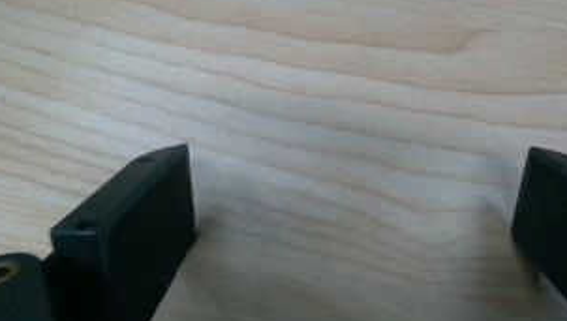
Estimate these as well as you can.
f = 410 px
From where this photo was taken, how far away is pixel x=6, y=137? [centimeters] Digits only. 12.0
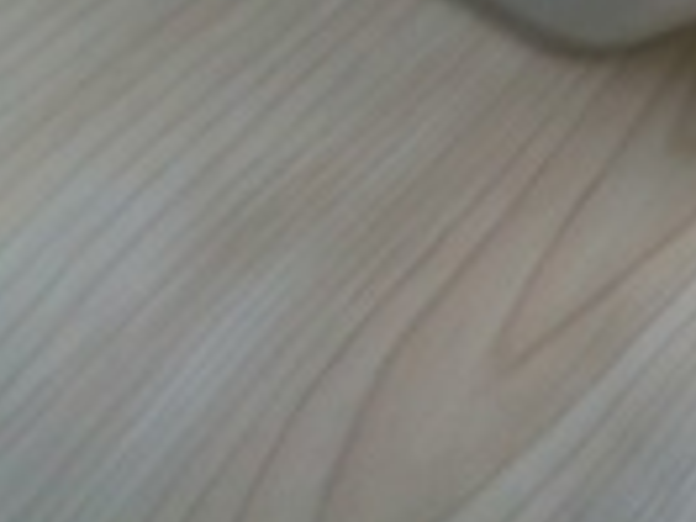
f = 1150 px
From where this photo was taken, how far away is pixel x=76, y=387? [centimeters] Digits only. 15.3
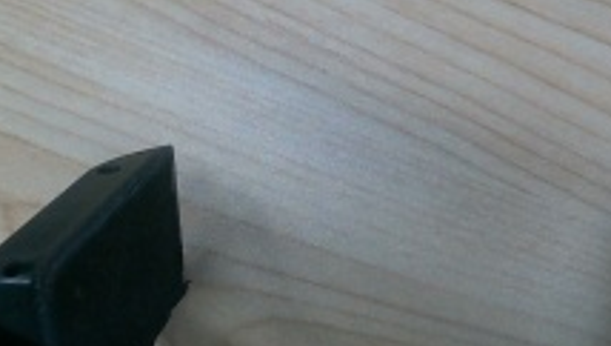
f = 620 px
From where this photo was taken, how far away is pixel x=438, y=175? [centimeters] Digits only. 10.8
